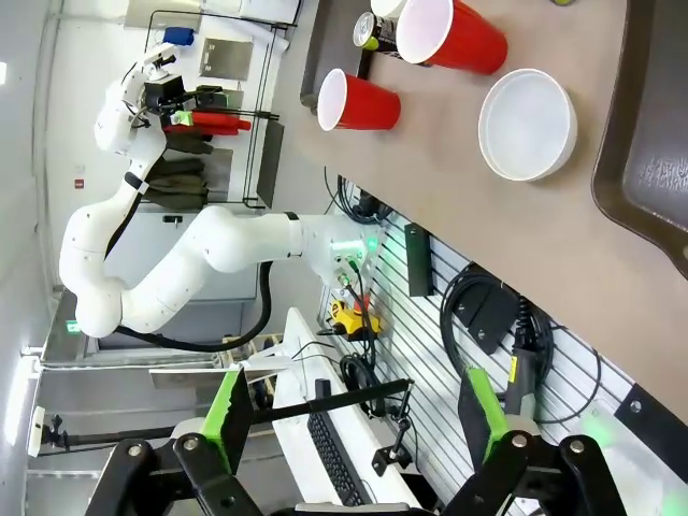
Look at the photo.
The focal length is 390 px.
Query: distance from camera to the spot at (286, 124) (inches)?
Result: 122.5 inches or so.
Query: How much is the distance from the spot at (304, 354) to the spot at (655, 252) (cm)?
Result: ~97.6 centimetres
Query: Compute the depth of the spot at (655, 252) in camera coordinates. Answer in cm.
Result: Close to 25.8 centimetres.
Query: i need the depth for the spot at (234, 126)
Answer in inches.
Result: It's roughly 124.7 inches from the lens.
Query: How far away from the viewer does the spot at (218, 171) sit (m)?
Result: Its depth is about 3.441 metres.
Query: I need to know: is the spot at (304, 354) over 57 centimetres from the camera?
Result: yep
